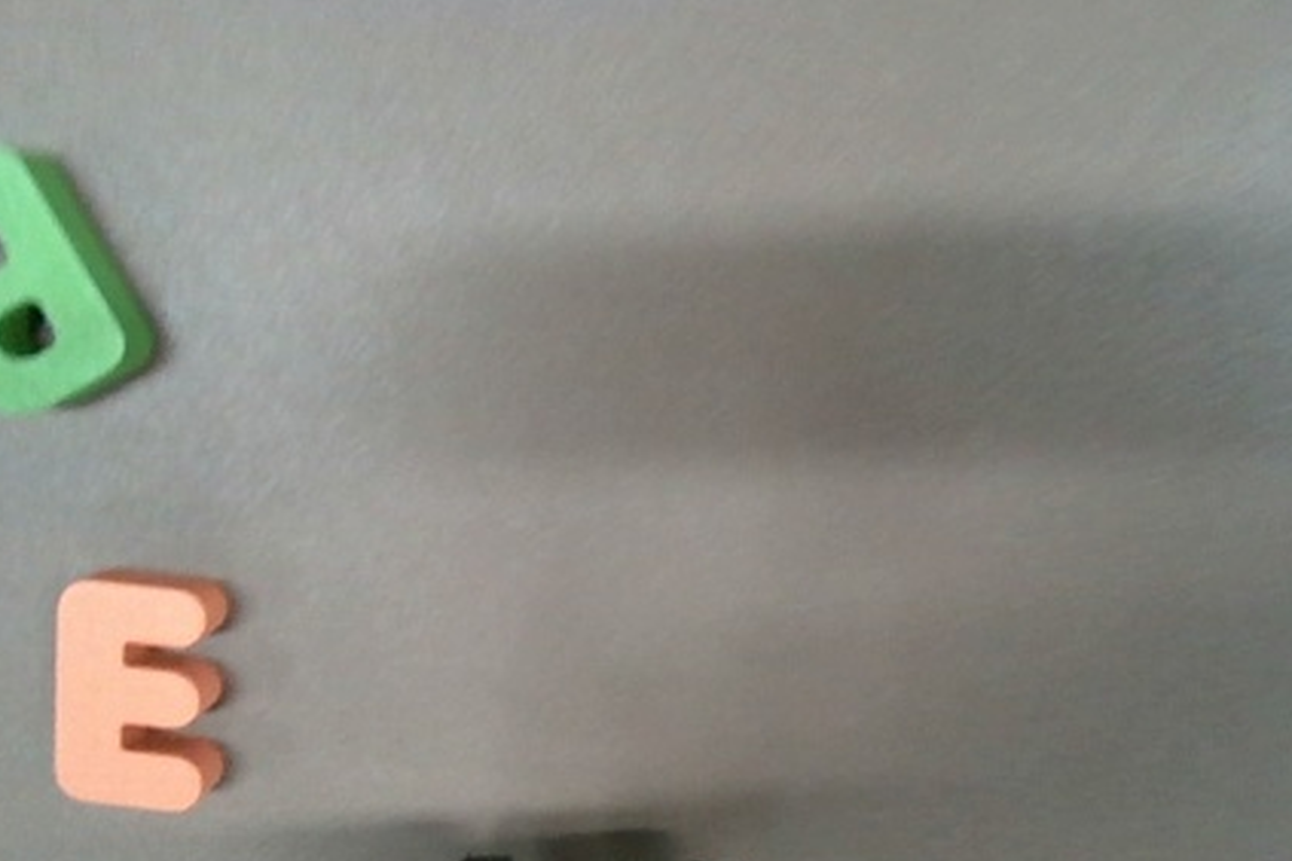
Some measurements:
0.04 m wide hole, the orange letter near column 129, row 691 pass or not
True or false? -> true
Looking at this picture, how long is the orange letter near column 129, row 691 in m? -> 0.033 m
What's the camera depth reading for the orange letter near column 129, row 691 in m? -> 0.158 m
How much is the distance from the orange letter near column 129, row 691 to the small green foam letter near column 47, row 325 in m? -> 0.050 m
